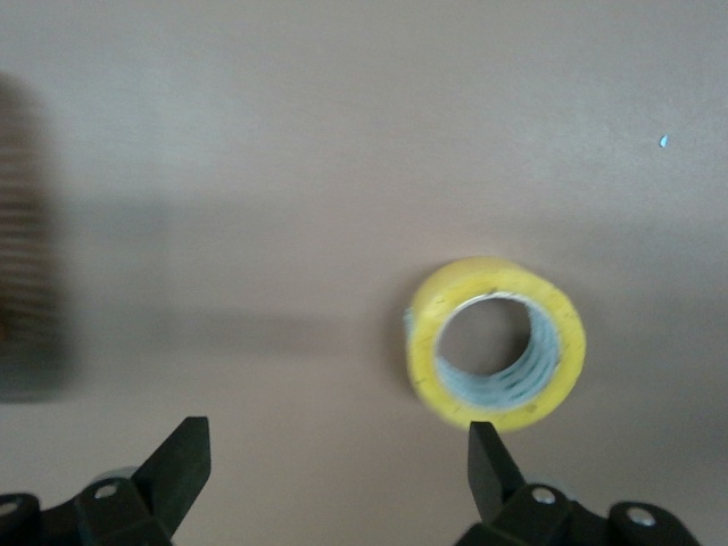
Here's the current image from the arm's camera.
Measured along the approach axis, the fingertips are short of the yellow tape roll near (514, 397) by 12.8 cm.
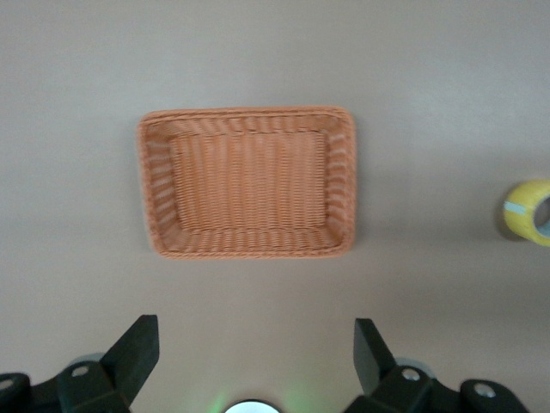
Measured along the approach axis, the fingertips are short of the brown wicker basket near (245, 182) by 43.8 cm.
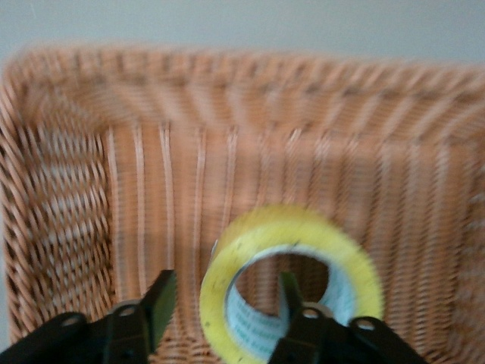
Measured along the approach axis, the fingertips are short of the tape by 2.7 cm.
